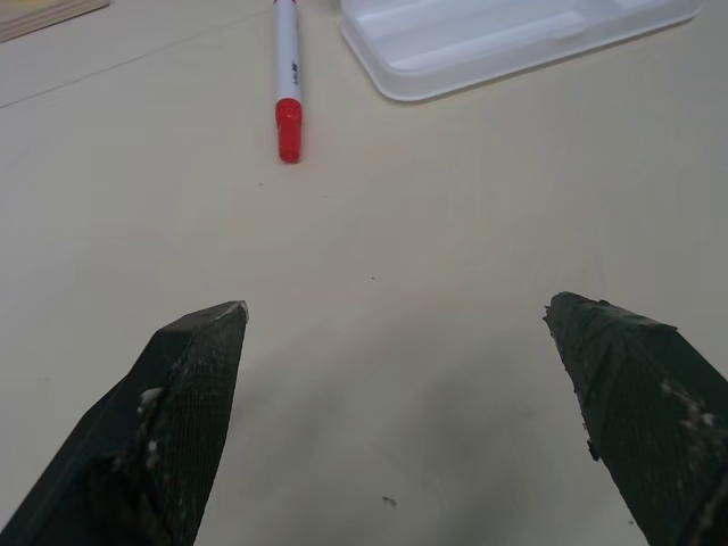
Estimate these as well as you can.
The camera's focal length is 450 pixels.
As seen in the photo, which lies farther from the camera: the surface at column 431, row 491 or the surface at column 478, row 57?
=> surface at column 478, row 57
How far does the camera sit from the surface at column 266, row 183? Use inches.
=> 8.2
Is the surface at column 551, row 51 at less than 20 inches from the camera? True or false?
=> True.
